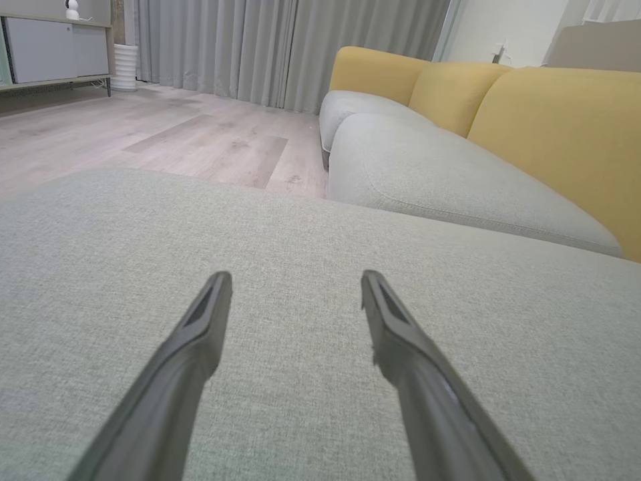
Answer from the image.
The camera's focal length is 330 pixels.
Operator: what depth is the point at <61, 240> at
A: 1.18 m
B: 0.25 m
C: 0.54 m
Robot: B
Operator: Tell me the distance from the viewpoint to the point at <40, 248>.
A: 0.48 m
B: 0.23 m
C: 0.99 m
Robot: B
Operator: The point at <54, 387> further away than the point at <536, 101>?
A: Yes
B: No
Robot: B
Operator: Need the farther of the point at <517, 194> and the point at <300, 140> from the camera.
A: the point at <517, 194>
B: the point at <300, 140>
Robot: B
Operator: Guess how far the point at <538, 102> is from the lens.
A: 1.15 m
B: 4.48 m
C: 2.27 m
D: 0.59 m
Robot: A
